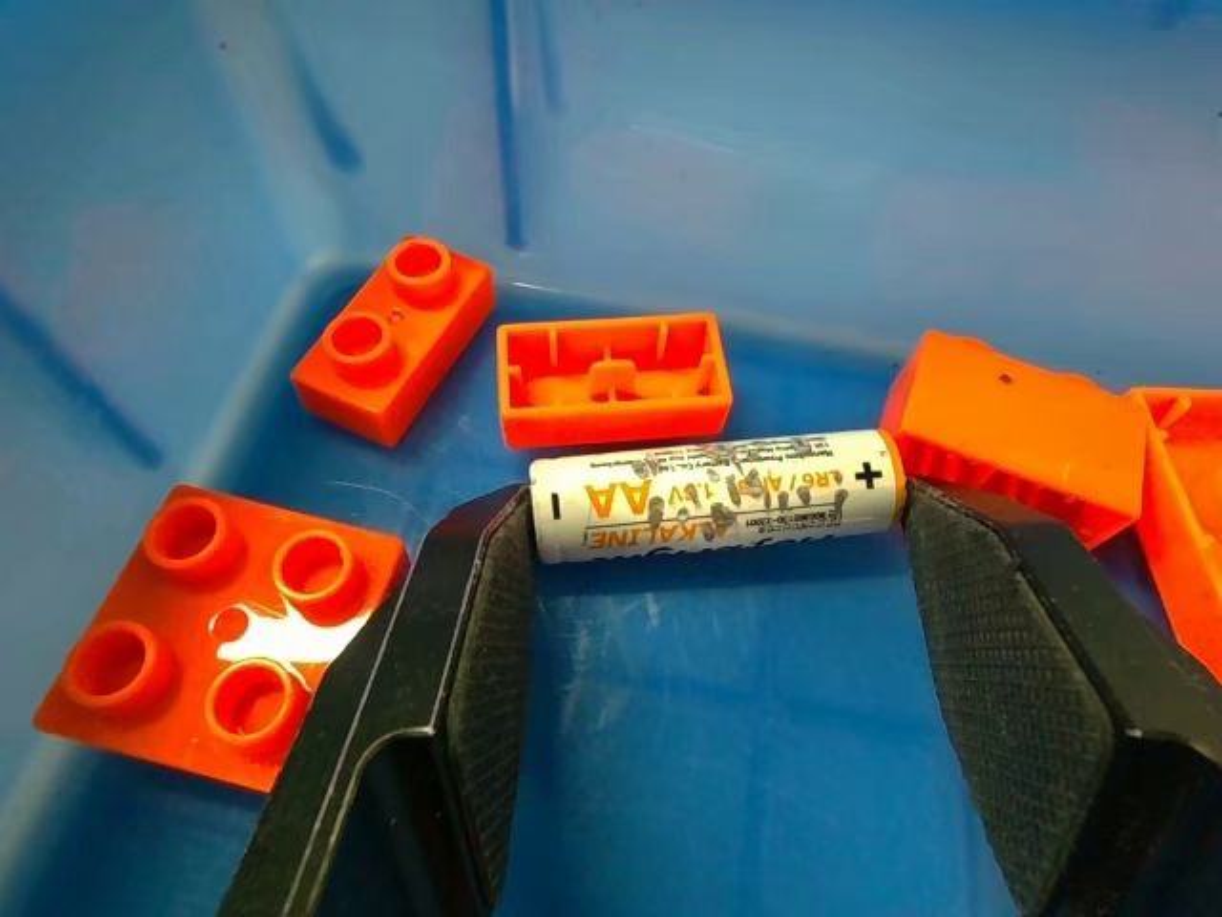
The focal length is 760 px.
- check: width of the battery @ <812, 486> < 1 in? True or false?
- True
